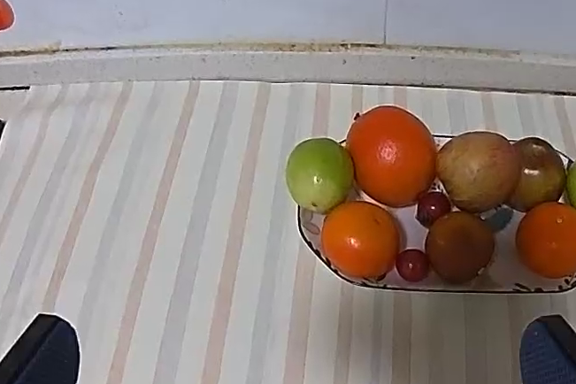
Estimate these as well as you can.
Could a parallel gripper set to 8 centimetres close around the green apple seen at column 319, row 163?
[A] No
[B] Yes
B
